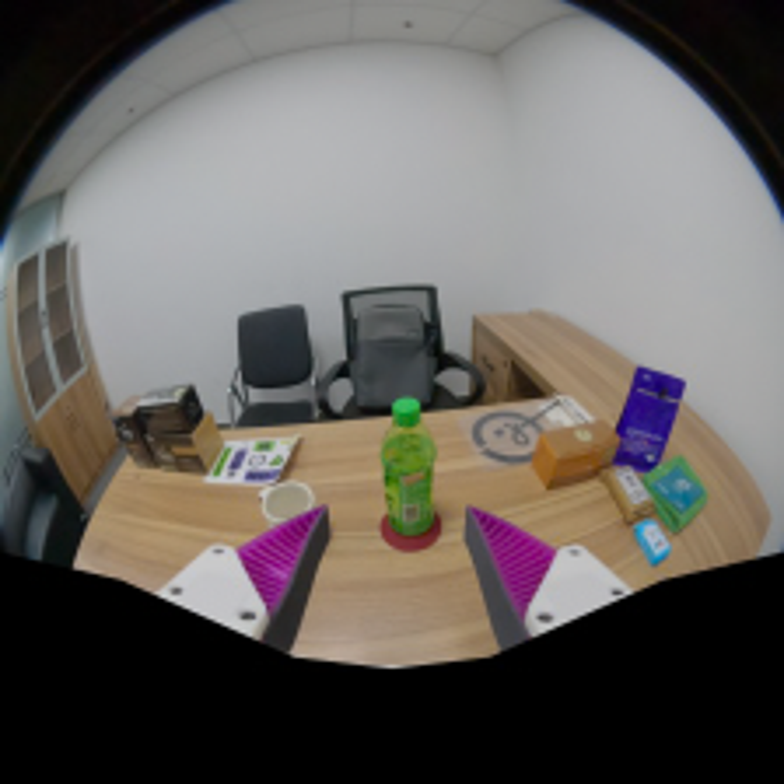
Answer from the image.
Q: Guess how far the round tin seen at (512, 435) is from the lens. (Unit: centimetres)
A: 56.5
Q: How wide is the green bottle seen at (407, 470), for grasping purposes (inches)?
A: 2.1
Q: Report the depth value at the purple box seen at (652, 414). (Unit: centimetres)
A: 39.6
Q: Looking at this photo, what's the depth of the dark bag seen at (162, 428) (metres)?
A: 0.455
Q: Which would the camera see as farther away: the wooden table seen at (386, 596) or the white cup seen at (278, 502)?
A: white cup
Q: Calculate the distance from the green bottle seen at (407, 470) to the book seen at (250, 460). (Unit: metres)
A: 0.380
